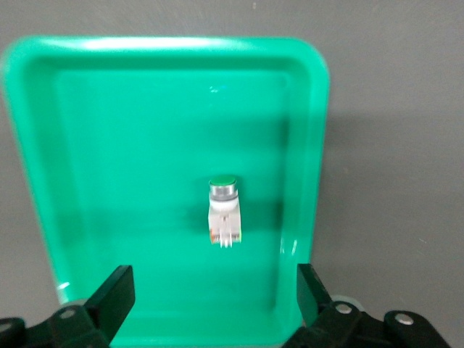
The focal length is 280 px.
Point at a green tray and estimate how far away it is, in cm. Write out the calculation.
Position in the image: (312, 109)
Endpoints: (30, 192), (317, 192)
Span in the image = 317 − 30 = 287 px
Real span ≈ 26.6 cm
Distance = focal length × real span ÷ span in the image = 280 × 26.6 ÷ 287 = 26.0 cm
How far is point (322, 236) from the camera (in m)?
0.31
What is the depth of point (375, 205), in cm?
30.2
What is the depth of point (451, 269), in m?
0.34
